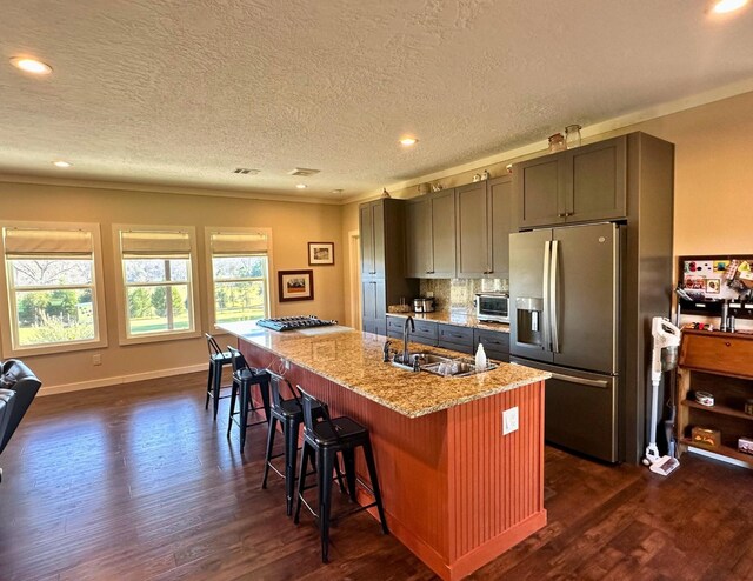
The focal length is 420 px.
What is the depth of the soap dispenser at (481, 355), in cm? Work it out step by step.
Opposite edges: (480, 342), (480, 371)
True size ≈ 15.9 cm
Size in pixels = 371 - 342 = 29 px
Depth = focal length × true size / size in pixels = 420 × 15.9 / 29 = 230.3 cm
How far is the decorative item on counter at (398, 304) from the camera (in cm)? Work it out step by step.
Opposite edges: (387, 305), (411, 305)
True size ≈ 31.8 cm
Size in pixels = 411 - 387 = 24 px
Depth = focal length × true size / size in pixels = 420 × 31.8 / 24 = 556.5 cm
